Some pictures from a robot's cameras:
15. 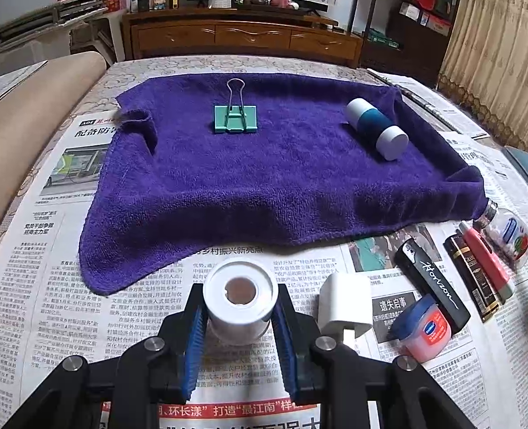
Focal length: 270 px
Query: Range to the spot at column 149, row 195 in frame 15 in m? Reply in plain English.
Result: It's 0.145 m away.
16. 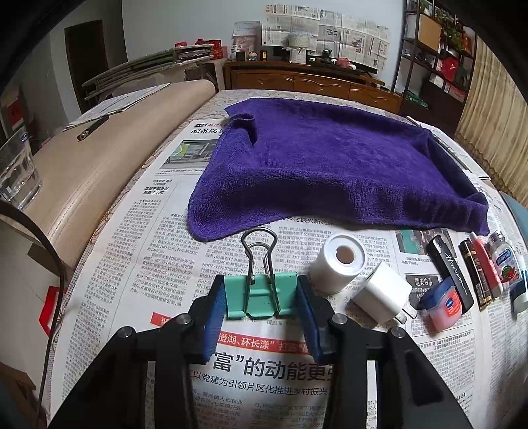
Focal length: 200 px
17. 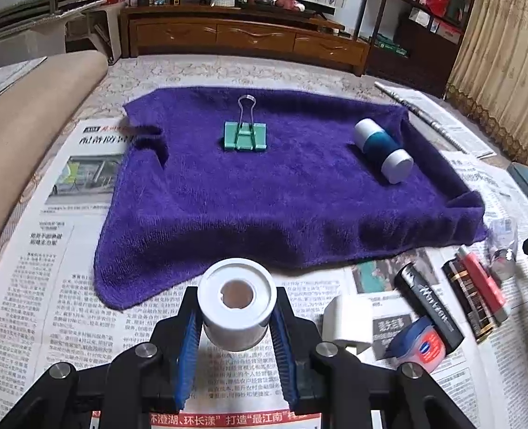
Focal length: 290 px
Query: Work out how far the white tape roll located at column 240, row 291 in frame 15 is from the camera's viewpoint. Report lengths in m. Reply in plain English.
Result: Somewhere near 0.105 m.
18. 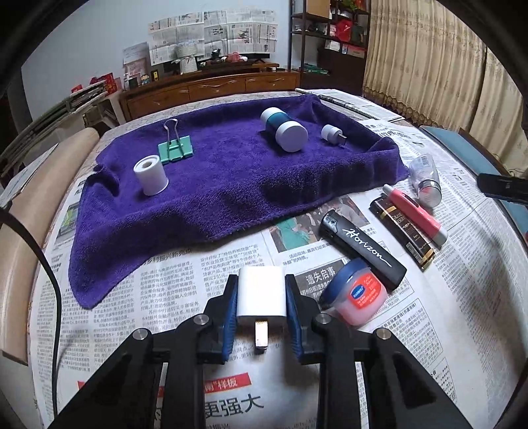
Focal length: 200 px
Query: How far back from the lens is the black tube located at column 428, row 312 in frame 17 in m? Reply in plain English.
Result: Around 0.180 m.
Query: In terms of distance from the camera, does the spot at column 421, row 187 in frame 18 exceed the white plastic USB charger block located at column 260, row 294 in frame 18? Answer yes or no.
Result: yes
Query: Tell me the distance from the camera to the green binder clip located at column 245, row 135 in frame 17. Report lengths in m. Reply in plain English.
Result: The camera is 0.276 m from the green binder clip located at column 245, row 135 in frame 17.
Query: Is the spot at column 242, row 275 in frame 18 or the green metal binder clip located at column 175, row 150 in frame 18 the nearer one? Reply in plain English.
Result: I'd say the spot at column 242, row 275 in frame 18.
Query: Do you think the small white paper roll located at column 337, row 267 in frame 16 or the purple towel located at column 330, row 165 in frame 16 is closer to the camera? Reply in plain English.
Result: Pretty sure it's the small white paper roll.
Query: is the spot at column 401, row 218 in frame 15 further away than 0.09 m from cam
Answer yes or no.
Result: yes
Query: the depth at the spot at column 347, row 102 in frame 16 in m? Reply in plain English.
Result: Around 0.412 m.
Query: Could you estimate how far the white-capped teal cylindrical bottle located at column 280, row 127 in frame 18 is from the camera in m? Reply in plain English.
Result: About 0.204 m from the camera.
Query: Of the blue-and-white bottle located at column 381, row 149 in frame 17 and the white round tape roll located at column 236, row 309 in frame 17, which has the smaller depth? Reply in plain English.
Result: The closer one is the white round tape roll.
